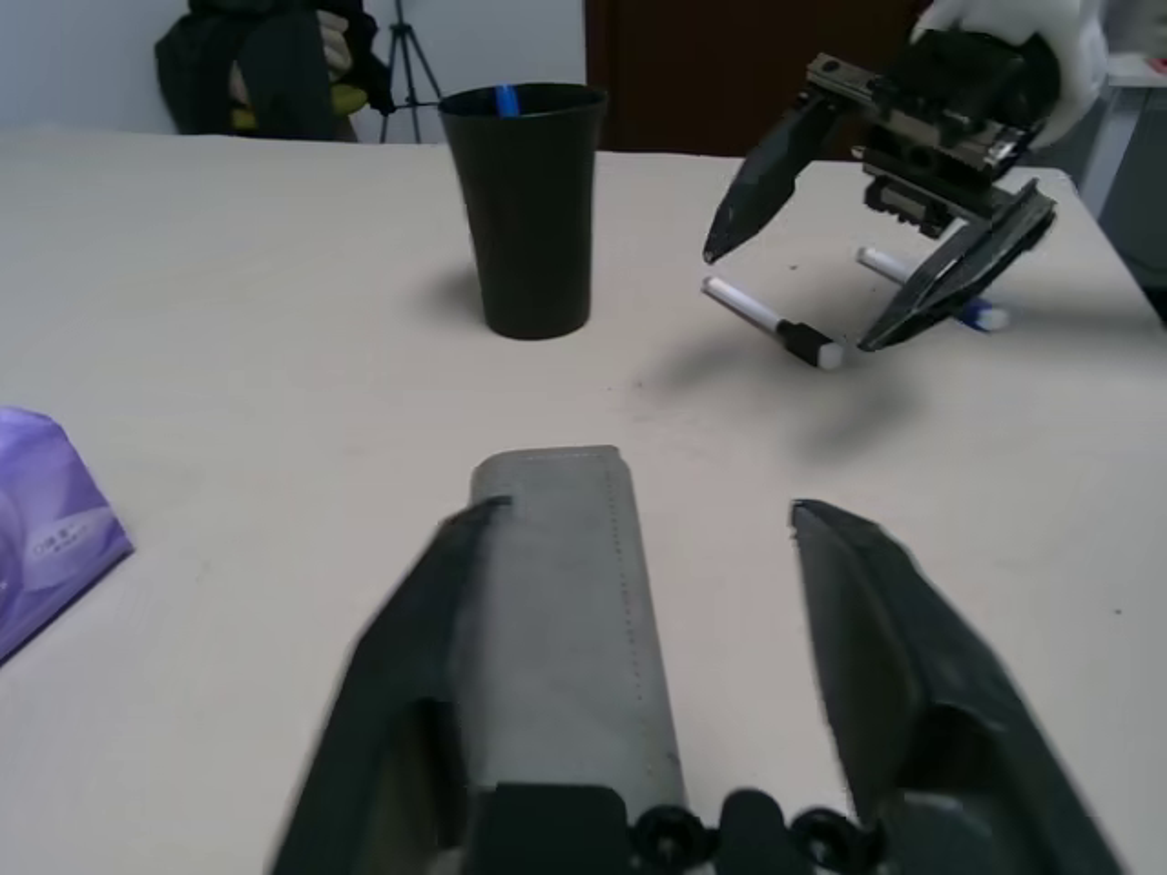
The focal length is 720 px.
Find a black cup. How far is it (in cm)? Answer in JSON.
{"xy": [524, 164], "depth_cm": 32.2}
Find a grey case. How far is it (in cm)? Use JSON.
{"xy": [566, 693], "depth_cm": 17.8}
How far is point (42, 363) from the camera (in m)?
0.391
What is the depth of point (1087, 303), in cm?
39.0
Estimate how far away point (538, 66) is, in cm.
225.8
